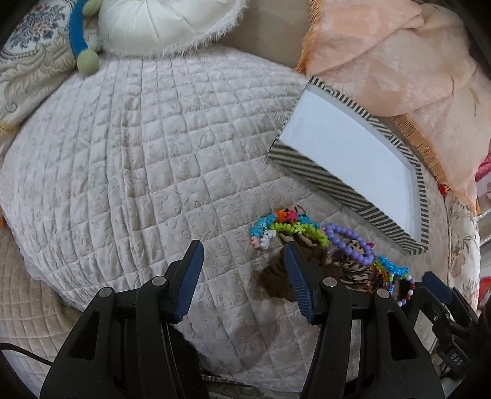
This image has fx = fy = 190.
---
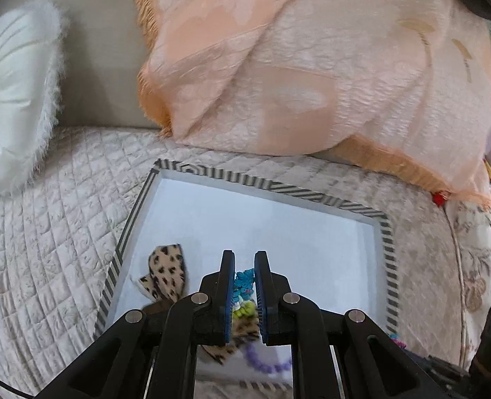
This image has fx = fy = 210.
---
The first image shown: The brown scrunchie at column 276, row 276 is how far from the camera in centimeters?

15.8 cm

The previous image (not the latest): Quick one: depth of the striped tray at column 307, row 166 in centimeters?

21.2 cm

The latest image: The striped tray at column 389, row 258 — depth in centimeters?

23.2 cm

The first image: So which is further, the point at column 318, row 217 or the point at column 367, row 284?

the point at column 318, row 217

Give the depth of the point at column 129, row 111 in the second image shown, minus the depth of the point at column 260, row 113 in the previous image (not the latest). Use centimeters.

5.6 cm

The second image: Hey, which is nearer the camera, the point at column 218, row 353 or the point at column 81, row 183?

the point at column 218, row 353

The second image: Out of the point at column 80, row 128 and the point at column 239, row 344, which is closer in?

the point at column 239, row 344

